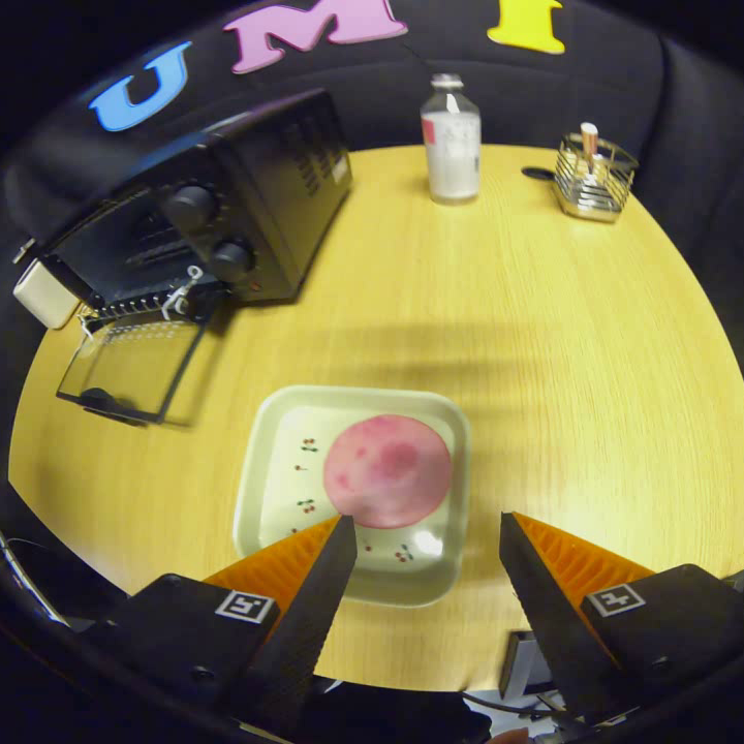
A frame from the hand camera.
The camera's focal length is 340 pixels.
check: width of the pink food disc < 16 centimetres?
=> yep
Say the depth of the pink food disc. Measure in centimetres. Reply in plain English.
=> Roughly 20.4 centimetres.
